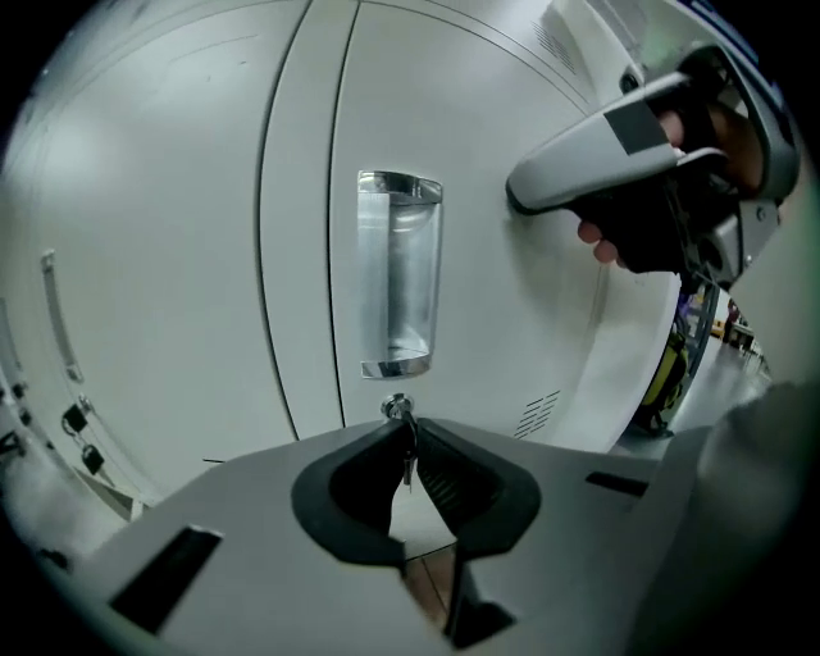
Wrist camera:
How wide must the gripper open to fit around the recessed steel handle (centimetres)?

4.4 centimeters.

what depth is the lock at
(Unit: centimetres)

13.5 centimeters.

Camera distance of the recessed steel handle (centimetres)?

10.2 centimeters.

